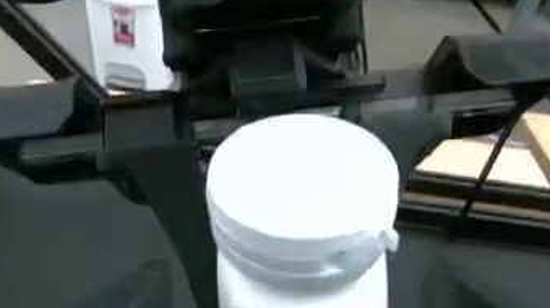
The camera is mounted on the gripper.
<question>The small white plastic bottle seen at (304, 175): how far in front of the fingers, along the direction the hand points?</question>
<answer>Approximately 0.007 m.</answer>
